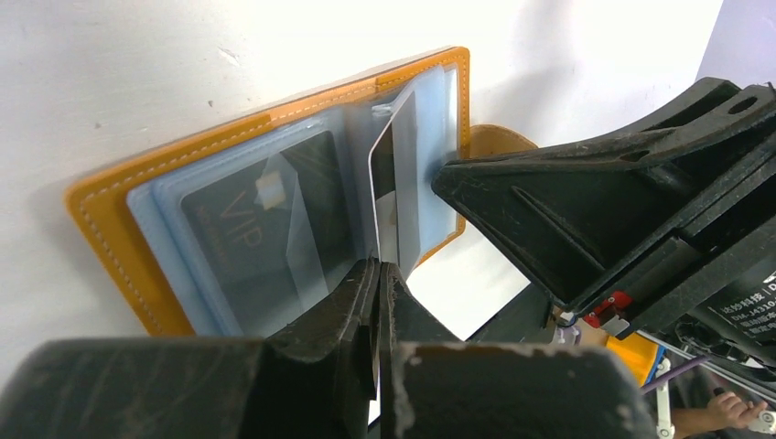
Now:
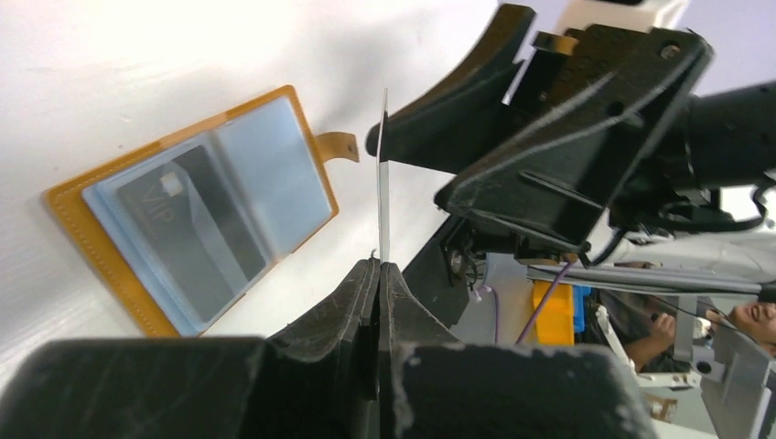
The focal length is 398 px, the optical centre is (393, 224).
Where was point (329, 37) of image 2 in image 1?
out of view
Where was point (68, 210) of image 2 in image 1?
[99, 222]
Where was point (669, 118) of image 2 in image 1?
moved
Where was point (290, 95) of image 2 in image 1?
[461, 64]
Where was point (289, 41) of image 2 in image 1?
out of view
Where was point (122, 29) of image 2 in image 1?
out of view
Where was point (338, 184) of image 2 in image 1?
hidden
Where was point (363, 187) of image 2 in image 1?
hidden
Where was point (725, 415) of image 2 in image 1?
out of view
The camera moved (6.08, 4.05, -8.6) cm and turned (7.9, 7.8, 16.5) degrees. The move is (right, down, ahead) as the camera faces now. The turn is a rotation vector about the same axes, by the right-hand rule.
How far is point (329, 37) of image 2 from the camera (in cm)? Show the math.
Match in image 1: out of view, so can't triangulate
Estimated depth: about 30.9 cm
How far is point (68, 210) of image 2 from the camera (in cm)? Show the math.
Match in image 1: (99, 222)
Lens distortion: small
Corrected for the turn = (99, 222) rotated by (-7.9, -7.8, -16.5) degrees = (19, 385)
Shift in y = 385 - 210 = 175 px
Pixels from centre = 385 - 224 = 161 px
Depth = (focal length * move down - pixels from centre * move ahead) / shift = (398 * 4.05 - 161 * (-8.6)) / 175 = (1611.9 - (-1384.6)) / 175 = 2996.5 / 175 = 17.1 cm
